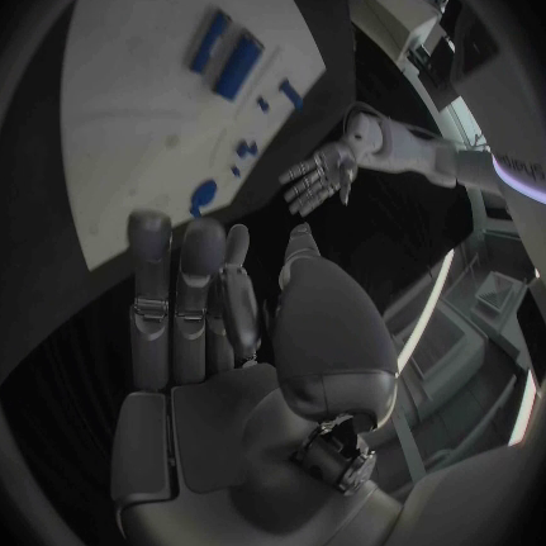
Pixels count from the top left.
Find the difference in distance from the camera, the spot at pixel column 324, row 98 versus the spot at pixel column 148, row 195. Give it in cm. Roughly is fine. Leave out the unit.
16
Work out which of the spot at pixel column 240, row 100 and the spot at pixel column 238, row 79 is closer to the camera.
spot at pixel column 238, row 79
From this vantage point, how far off is the spot at pixel column 253, row 152? Give it in cm. Roughly is fine. Leave out the unit.
31
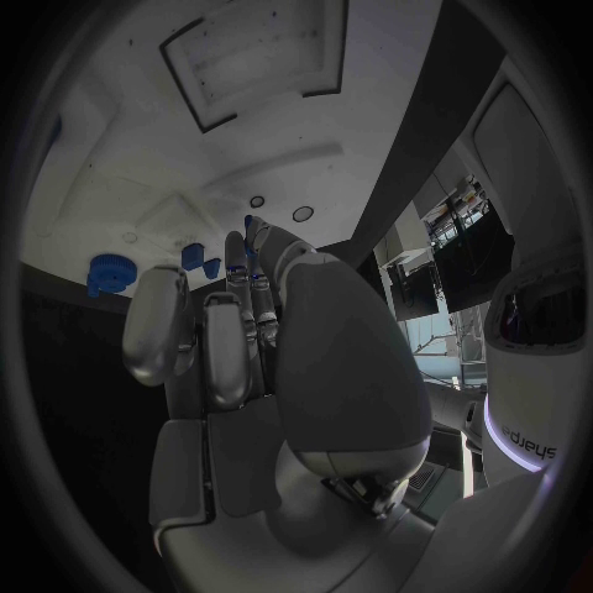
Work out which of the spot at pixel column 192, row 258 and the spot at pixel column 299, row 127 is closer to the camera.
spot at pixel column 299, row 127
From this vantage point, how far off is the spot at pixel column 293, row 208? Give it in cm. Roughly is fine. Leave out the unit.
15
